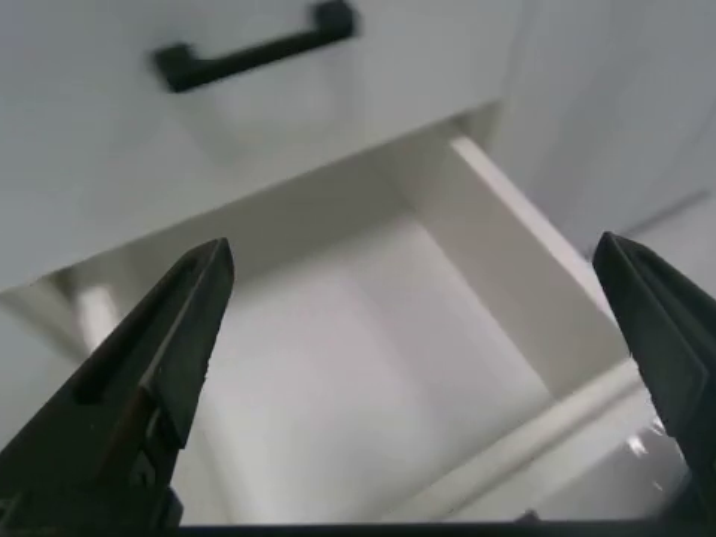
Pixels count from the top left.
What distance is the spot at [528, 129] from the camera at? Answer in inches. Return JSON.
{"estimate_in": 17.4}
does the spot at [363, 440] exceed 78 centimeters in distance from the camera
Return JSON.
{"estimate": false}
